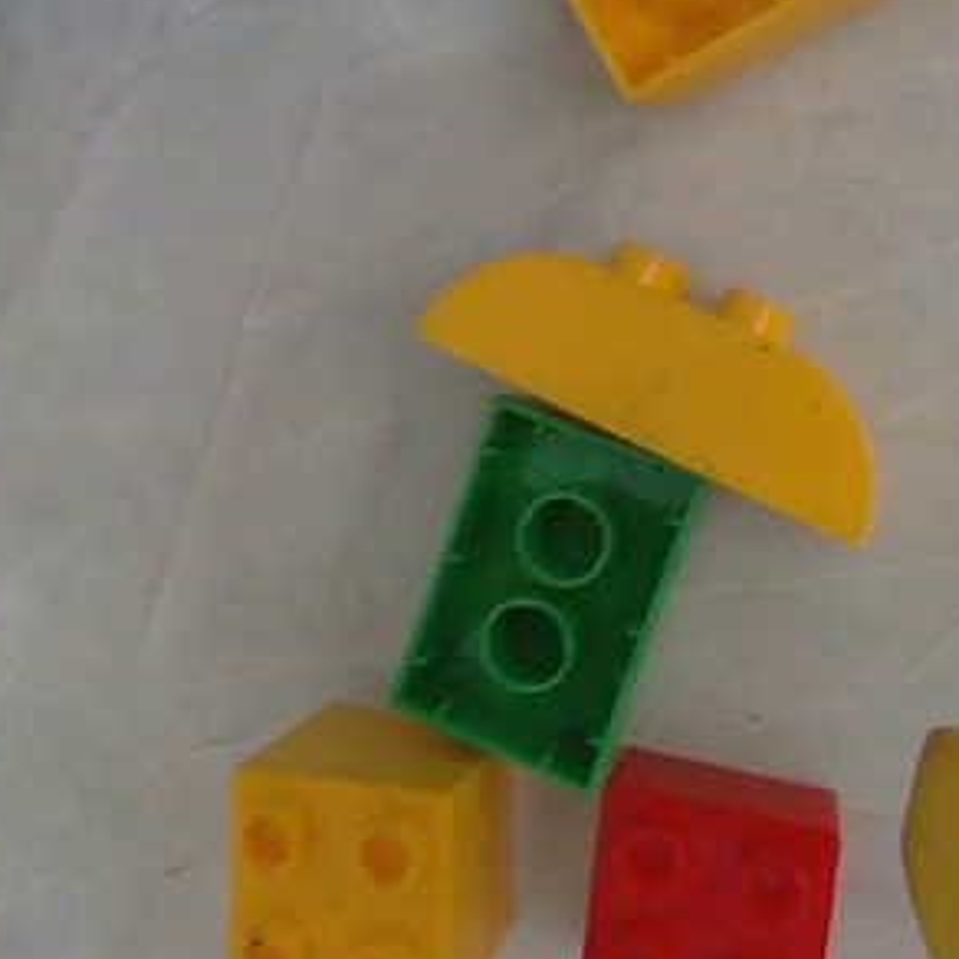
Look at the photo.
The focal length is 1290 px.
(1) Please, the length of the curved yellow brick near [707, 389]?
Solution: ~2.1 in
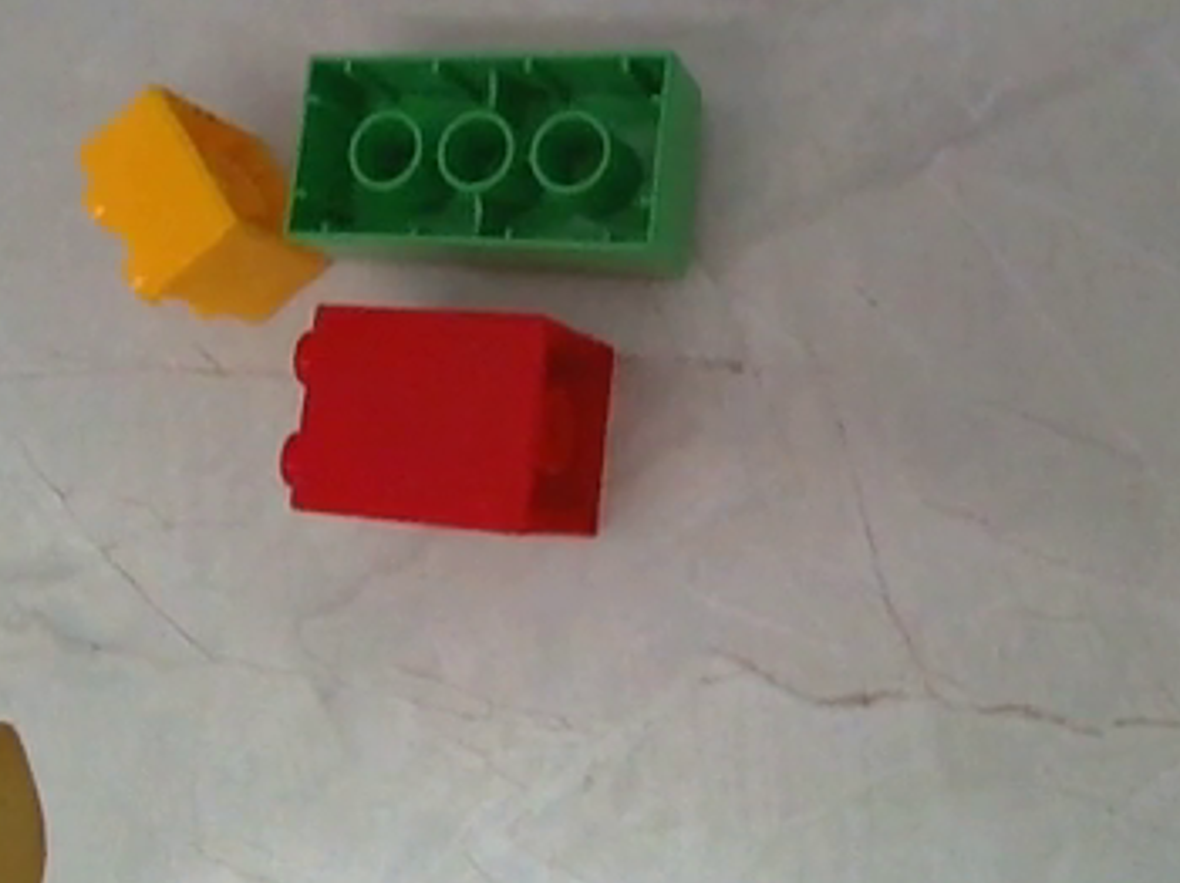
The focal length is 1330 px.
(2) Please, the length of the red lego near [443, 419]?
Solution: ~1.9 in
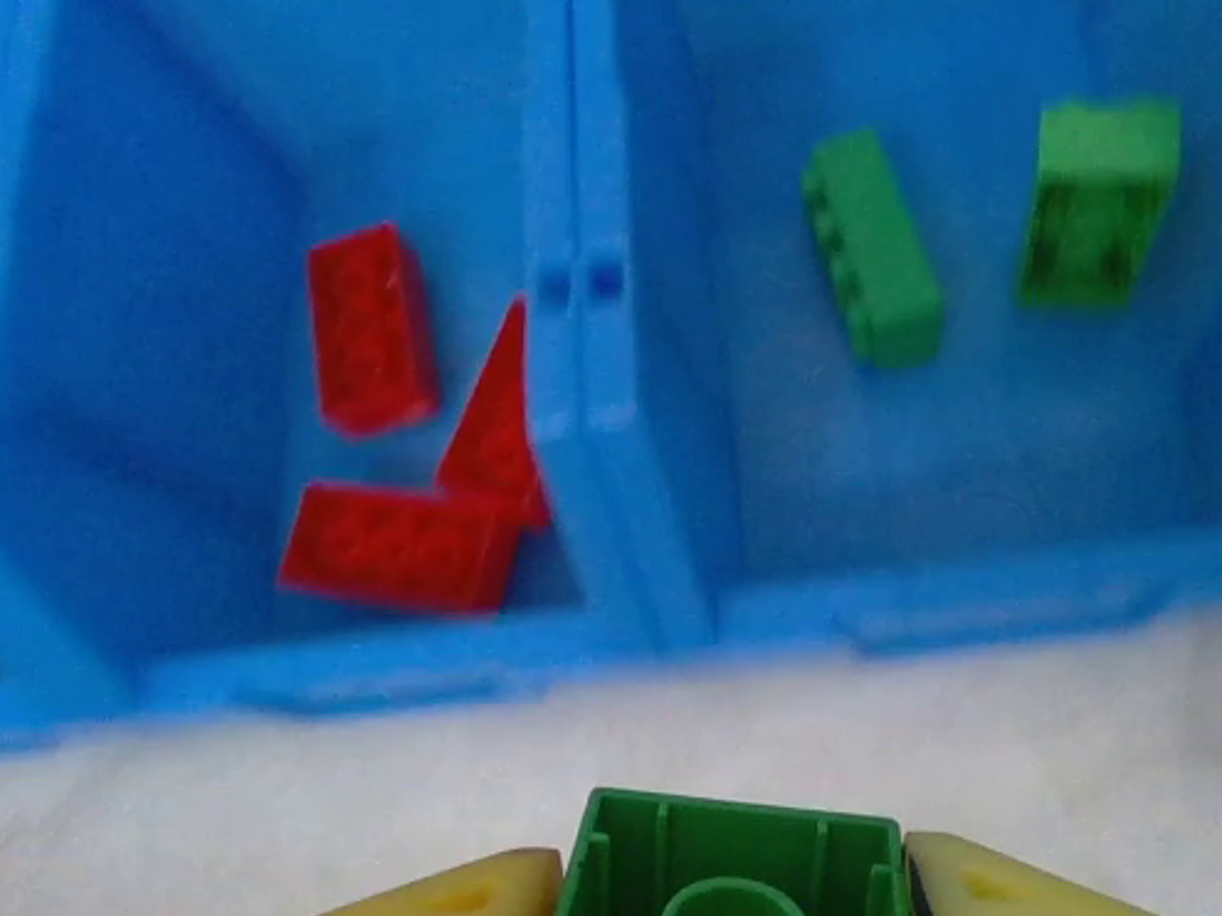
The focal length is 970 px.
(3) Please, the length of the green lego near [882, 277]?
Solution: ~2.8 in
